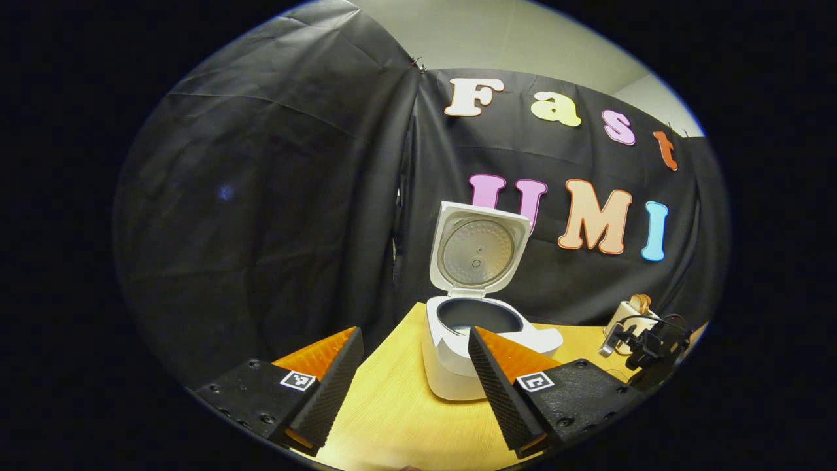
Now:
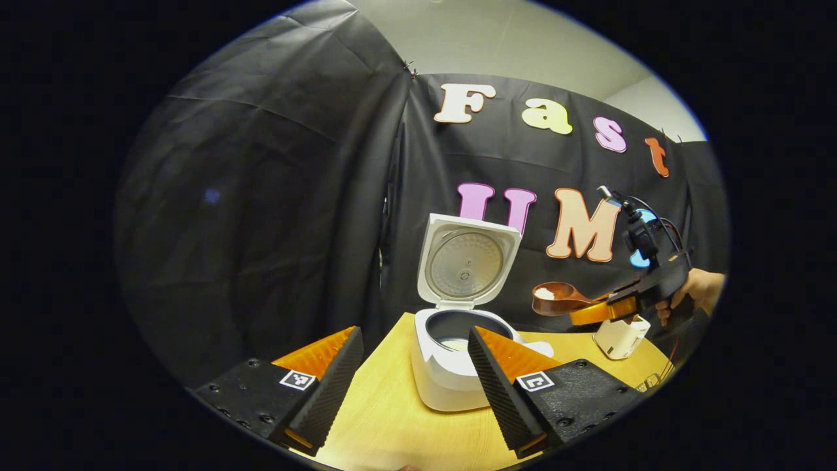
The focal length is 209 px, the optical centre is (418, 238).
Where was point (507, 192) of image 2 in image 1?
[519, 183]
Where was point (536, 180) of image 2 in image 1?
[547, 172]
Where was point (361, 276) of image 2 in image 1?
[376, 265]
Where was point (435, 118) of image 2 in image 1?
[446, 111]
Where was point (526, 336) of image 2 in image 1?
[537, 327]
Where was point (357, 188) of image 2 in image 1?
[371, 179]
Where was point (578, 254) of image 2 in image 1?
[589, 245]
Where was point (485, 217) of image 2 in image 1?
[497, 207]
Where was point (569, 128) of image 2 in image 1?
[578, 120]
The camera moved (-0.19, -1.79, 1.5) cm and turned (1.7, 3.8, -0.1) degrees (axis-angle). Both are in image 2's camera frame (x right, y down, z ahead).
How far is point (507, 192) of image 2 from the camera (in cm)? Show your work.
Match in image 1: (519, 183)
Lens distortion: too large to triangulate
Depth by eye ≈ 74.9 cm
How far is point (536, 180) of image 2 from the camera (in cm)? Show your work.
Match in image 1: (547, 172)
Lens distortion: too large to triangulate
Depth by eye ≈ 69.8 cm
